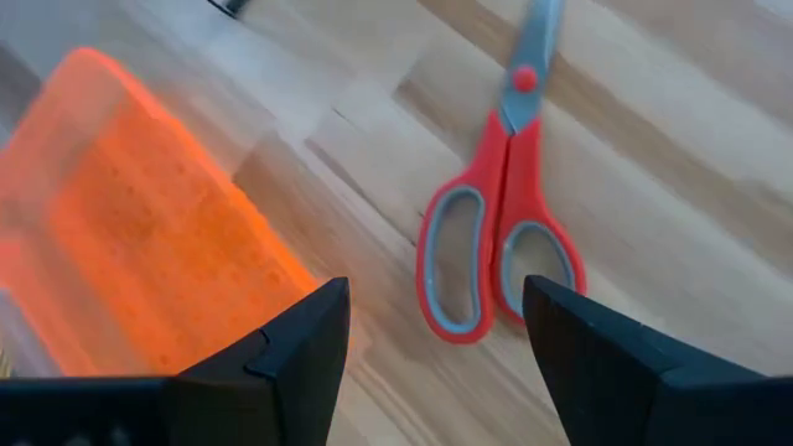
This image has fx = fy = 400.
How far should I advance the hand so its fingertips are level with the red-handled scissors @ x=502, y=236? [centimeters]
Approximately 7.0 cm
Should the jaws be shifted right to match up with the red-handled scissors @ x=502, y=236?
Yes
